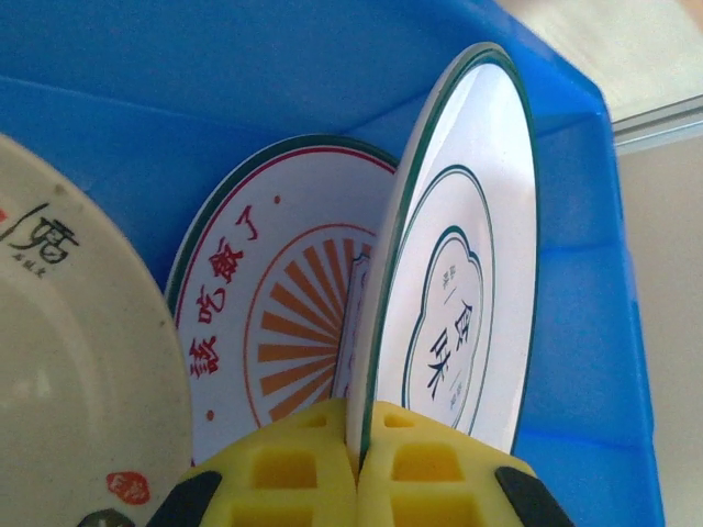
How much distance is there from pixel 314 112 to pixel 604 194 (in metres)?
0.14

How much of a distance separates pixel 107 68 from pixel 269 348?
0.10 m

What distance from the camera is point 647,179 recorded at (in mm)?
587

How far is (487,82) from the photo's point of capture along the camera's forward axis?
0.13 m

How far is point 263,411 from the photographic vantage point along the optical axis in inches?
6.11

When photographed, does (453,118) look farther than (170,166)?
No

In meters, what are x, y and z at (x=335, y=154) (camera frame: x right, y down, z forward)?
(-0.007, -0.046, 0.184)

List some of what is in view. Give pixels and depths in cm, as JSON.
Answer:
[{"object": "orange sunburst plate", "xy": [274, 318], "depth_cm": 16.4}, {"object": "cream plate", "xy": [77, 373], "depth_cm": 10.5}]

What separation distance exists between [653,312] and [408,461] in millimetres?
648

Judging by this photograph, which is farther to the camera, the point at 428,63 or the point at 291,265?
the point at 291,265

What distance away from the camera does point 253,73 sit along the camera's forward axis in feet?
0.43

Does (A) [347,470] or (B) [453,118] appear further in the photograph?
(B) [453,118]

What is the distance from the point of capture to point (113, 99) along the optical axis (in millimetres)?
135

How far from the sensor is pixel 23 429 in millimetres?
98

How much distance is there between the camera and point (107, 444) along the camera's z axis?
0.10m

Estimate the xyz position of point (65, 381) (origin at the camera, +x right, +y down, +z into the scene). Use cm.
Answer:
(-6.9, 2.9, 10.3)

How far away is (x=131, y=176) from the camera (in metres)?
0.14

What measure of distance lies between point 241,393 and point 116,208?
0.240ft
